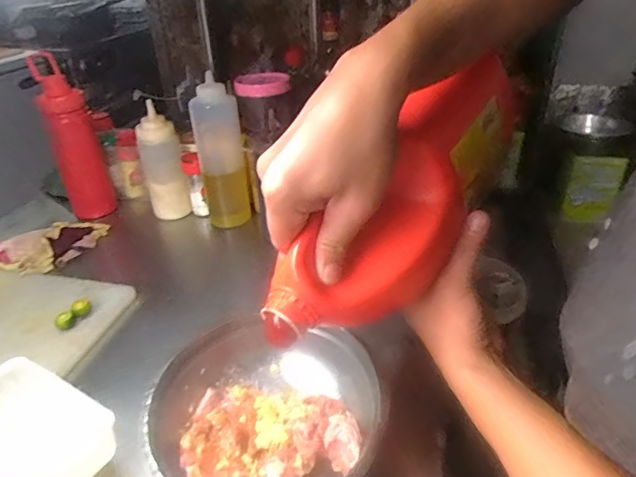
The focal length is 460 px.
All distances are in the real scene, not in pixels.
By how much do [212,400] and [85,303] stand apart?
23.1 centimetres

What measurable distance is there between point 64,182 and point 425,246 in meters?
0.859

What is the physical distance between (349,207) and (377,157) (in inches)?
1.41

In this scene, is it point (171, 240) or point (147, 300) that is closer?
point (147, 300)

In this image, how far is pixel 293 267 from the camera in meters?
0.322

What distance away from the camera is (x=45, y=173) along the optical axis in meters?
0.905

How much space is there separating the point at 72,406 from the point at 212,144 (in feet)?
1.506

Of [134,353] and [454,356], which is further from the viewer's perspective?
[134,353]

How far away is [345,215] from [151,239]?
0.578 meters

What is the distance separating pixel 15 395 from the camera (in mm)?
390

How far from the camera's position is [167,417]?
0.409m

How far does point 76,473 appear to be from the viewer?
1.202 ft

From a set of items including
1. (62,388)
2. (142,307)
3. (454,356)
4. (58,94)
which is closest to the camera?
(454,356)

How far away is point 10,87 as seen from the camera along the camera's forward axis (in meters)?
0.682

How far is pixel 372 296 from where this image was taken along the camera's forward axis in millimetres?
336

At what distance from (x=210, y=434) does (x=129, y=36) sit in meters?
0.586

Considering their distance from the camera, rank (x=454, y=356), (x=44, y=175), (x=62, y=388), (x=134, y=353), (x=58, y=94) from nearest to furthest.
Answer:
(x=454, y=356)
(x=62, y=388)
(x=134, y=353)
(x=58, y=94)
(x=44, y=175)

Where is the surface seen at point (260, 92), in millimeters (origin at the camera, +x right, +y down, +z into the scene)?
(-90, -228, 722)

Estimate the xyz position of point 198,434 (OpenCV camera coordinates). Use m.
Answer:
(-0.103, 0.169, 0.398)

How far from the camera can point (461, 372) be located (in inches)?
13.73

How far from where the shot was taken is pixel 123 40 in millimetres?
688

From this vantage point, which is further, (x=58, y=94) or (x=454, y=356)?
(x=58, y=94)

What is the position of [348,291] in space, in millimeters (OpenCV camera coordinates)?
(22, 38, 329)
